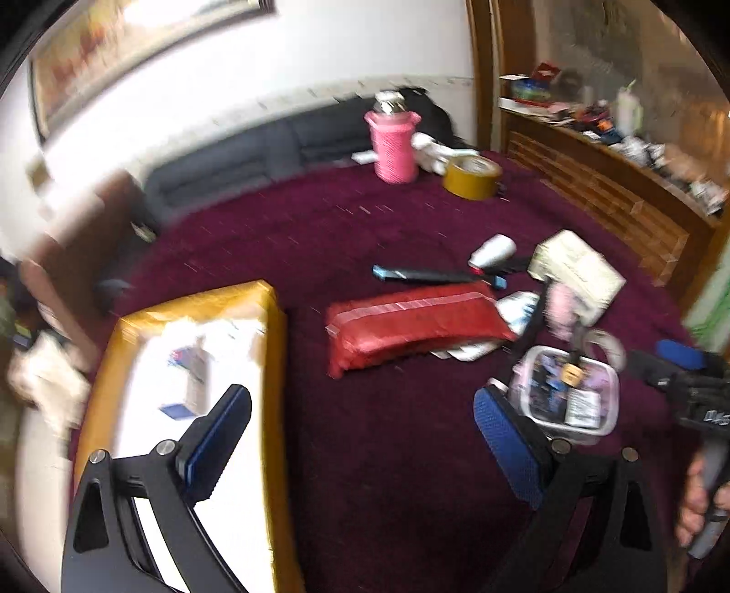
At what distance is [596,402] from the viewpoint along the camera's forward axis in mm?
156

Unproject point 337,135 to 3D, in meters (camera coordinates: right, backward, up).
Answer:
(-0.134, -1.246, 0.883)

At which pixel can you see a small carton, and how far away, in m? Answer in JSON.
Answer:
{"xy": [190, 379], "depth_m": 0.220}

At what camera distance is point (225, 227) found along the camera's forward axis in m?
0.483

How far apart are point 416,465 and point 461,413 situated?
5.6cm

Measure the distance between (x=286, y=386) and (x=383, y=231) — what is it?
0.258 meters

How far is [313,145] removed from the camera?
4.077 feet

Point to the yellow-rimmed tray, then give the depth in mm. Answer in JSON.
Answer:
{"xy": [274, 365], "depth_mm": 240}

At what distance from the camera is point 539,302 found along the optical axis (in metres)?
0.243

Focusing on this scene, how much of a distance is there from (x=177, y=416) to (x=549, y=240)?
522 millimetres

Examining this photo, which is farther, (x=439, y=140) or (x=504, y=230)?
(x=439, y=140)

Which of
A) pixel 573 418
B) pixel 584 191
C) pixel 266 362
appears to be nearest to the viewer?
pixel 573 418

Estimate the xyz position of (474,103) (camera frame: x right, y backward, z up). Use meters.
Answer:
(0.664, -1.252, 1.216)

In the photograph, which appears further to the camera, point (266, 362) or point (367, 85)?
point (367, 85)

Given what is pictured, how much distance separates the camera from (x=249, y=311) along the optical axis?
28.3 centimetres

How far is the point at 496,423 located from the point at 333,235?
0.363 metres

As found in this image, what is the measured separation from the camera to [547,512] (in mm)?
40

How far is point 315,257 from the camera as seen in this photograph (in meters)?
0.372

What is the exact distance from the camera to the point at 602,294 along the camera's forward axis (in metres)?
0.217
